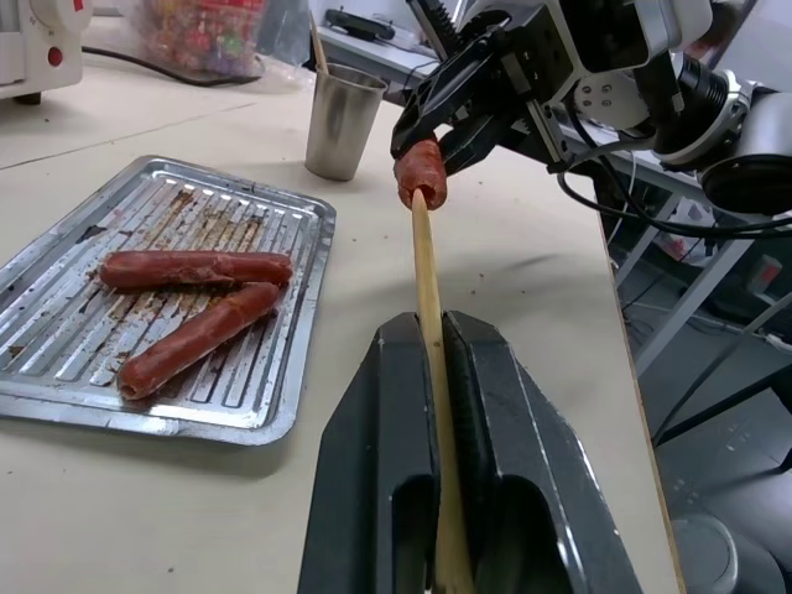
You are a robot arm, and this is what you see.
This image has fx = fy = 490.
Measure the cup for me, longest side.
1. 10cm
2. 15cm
1
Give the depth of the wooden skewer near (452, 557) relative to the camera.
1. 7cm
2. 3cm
1
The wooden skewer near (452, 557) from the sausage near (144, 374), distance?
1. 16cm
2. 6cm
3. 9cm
1
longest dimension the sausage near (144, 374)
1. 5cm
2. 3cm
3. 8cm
3
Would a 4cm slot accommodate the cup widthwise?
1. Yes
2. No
2
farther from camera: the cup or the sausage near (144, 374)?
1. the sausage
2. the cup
2
